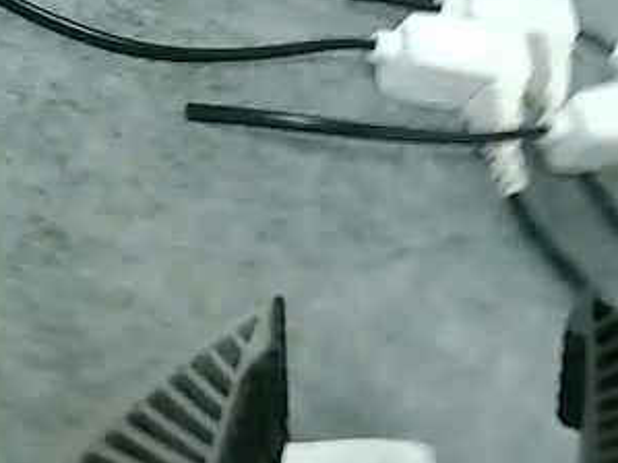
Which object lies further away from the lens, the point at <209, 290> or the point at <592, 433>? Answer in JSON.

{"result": "point at <209, 290>"}

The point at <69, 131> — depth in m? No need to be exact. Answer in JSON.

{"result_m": 0.26}

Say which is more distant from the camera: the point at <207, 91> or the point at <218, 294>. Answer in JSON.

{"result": "point at <207, 91>"}

